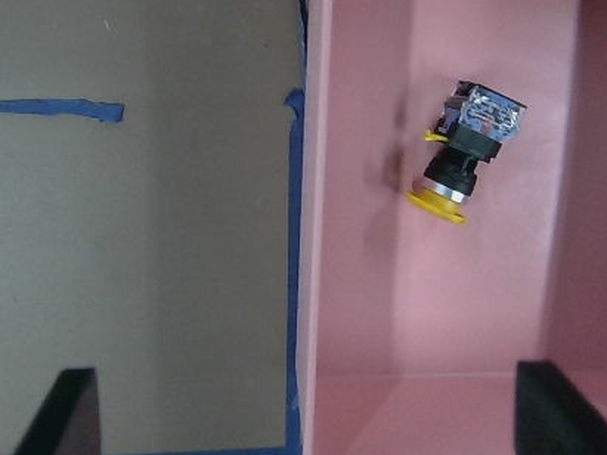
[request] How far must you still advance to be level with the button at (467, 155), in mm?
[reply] 228
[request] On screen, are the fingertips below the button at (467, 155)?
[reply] yes
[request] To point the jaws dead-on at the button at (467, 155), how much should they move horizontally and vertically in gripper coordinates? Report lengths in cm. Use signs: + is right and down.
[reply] 10.7, -2.2
